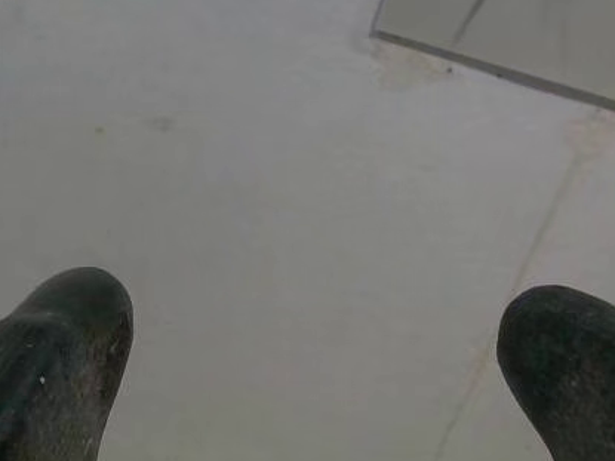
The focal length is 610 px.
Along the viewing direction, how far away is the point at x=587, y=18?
Approximately 0.641 meters.
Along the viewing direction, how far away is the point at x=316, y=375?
Approximately 0.842 meters.
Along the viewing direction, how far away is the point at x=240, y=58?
Approximately 0.667 meters.
